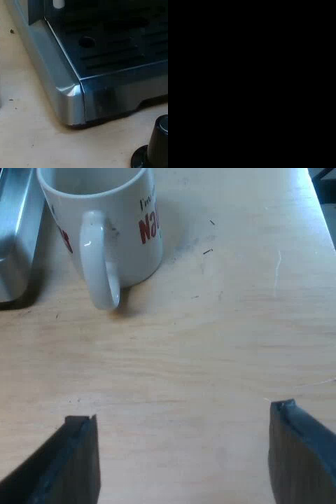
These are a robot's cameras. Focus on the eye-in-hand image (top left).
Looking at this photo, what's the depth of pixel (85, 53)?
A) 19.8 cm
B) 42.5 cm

B)

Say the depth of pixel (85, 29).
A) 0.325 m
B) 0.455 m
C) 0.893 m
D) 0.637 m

B)

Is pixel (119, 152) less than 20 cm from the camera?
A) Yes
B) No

B)

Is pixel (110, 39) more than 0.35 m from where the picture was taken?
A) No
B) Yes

B)

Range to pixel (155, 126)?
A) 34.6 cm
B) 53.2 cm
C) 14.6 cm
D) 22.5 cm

A)

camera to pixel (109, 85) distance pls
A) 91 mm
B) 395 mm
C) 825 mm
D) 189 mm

B)

